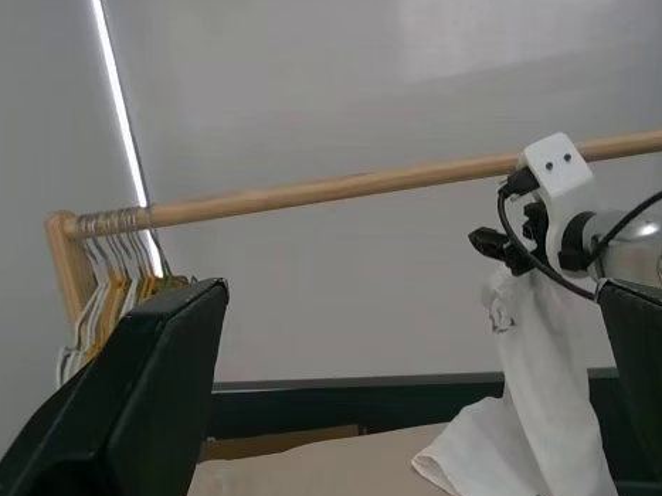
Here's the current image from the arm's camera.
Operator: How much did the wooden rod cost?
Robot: Can't tell from the photo.
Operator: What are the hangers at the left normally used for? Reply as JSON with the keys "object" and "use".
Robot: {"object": "hangers", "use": "hanging up clothes"}
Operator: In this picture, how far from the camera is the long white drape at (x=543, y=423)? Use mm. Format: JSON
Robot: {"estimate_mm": 493}
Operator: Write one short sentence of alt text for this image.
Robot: A robot arm holds a white cloth near a wooden clothes rail with hangers at one end.
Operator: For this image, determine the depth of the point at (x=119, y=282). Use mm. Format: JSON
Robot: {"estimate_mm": 696}
